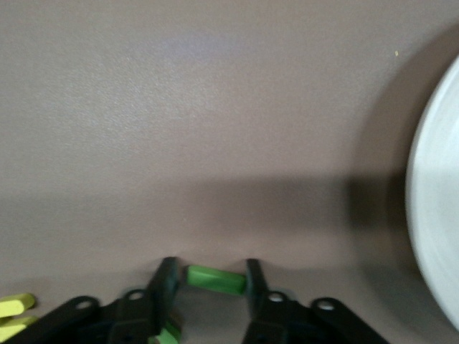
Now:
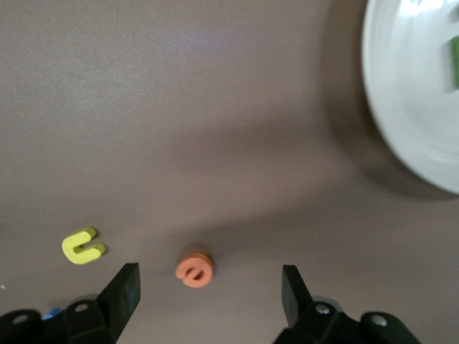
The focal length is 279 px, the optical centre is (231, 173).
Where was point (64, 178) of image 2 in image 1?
[18, 226]
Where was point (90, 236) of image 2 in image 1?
[24, 307]
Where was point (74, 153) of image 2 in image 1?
[39, 198]
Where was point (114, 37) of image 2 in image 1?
[122, 82]
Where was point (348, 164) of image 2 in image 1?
[367, 289]
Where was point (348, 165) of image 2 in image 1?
[367, 290]
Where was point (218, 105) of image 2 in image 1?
[222, 183]
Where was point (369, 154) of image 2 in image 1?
[395, 282]
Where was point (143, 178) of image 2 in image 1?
[111, 248]
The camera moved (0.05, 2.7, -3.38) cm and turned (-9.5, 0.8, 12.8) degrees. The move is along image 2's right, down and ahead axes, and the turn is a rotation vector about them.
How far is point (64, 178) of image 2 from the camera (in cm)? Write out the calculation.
In image 1: (18, 226)
Lens distortion: small
With the camera's turn undone = (18, 226) rotated by (9.5, -0.8, -12.8) degrees = (30, 225)
Parallax in y = 225 - 178 = 47 px
Pixels from centre = 225 - 173 = 52 px
Depth = (focal length · move down - pixels from centre · move ahead) / parallax = (279 · 2.7 - 52 · (-3.38)) / 47 = (753.3 - (-175.76)) / 47 = 929.06 / 47 = 19.8 cm
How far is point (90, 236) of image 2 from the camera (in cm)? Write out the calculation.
In image 1: (24, 307)
Lens distortion: small
With the camera's turn undone = (24, 307) rotated by (9.5, -0.8, -12.8) degrees = (61, 294)
Parallax in y = 294 - 236 = 58 px
Pixels from centre = 294 - 173 = 121 px
Depth = (focal length · move down - pixels from centre · move ahead) / parallax = (279 · 2.7 - 121 · (-3.38)) / 58 = (753.3 - (-408.98)) / 58 = 1162.28 / 58 = 20.0 cm
